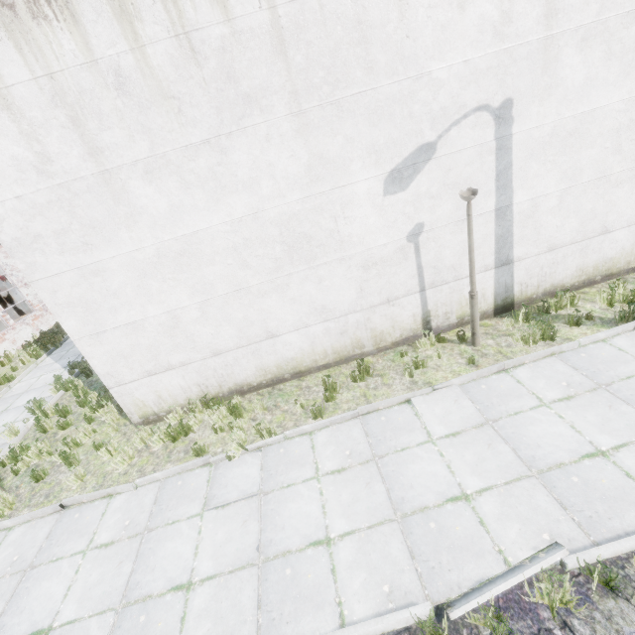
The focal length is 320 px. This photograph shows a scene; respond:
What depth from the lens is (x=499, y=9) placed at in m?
5.24

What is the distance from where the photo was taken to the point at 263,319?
700 cm

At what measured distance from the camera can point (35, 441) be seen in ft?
25.6

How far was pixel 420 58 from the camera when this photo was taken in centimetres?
537

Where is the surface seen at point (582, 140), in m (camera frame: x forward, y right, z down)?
(6.34, 5.30, -3.54)

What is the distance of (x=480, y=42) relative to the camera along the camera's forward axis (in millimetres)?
5398

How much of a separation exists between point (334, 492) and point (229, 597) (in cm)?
187

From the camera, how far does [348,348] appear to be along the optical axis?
25.1ft

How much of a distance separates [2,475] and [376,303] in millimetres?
9746

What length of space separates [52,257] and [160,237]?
1.98 m

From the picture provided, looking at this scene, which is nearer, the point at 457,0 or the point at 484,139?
the point at 457,0

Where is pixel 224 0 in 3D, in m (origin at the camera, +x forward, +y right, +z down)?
(4.72, -1.38, -4.71)

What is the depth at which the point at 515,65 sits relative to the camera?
18.4 ft

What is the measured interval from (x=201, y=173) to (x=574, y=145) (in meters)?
7.30

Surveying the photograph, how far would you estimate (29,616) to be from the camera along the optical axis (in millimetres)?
4566

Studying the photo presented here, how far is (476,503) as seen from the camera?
4.29m

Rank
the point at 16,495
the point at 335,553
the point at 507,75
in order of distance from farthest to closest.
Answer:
the point at 16,495, the point at 507,75, the point at 335,553

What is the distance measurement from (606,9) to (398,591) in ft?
31.4

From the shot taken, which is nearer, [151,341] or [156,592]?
[156,592]

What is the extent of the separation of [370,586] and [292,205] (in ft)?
19.5

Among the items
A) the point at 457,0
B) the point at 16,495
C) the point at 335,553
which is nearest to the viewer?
the point at 335,553

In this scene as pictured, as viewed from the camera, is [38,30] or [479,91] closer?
[38,30]

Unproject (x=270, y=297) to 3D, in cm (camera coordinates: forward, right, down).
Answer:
(680, -101, -44)
